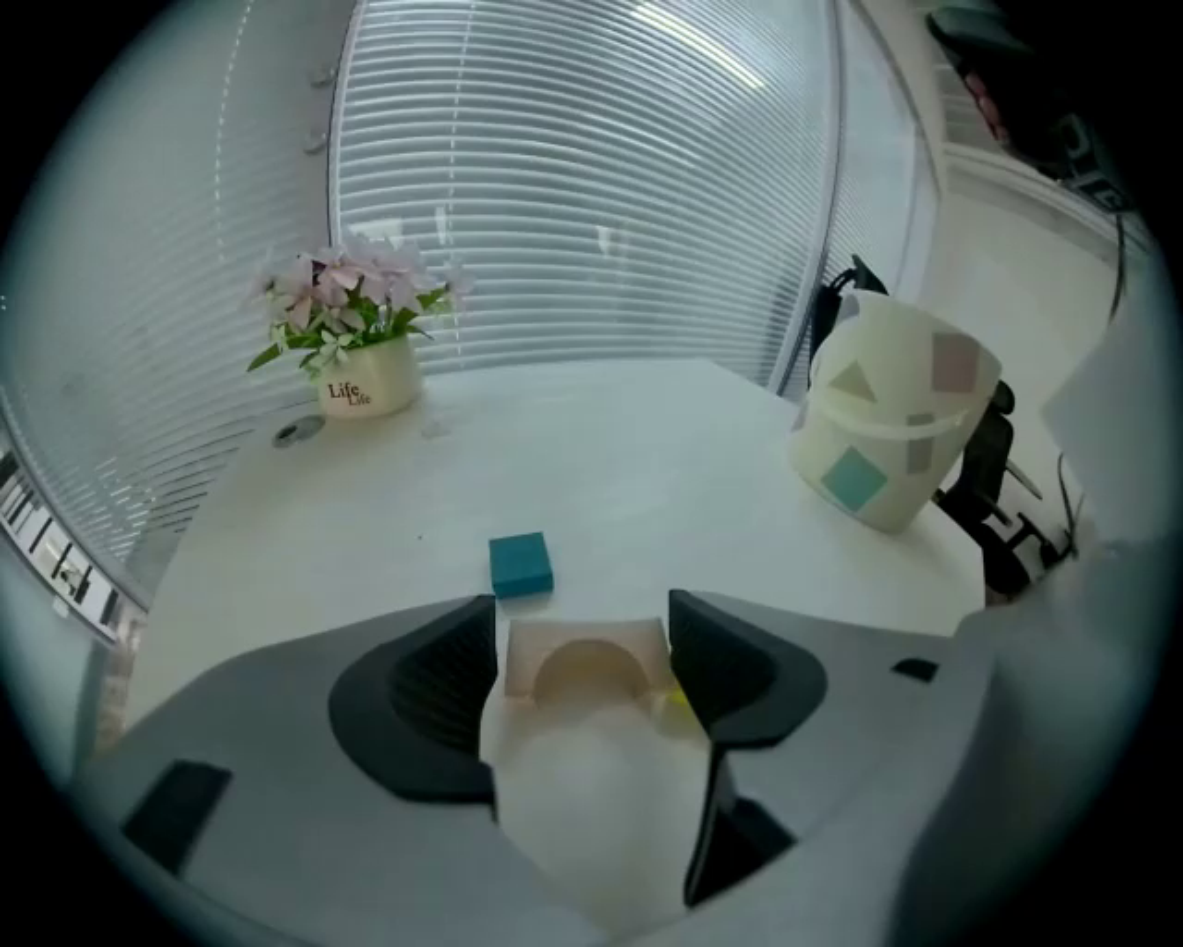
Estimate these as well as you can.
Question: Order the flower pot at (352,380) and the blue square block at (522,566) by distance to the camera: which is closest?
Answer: The blue square block

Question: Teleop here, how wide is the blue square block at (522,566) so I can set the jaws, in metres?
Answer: 0.030 m

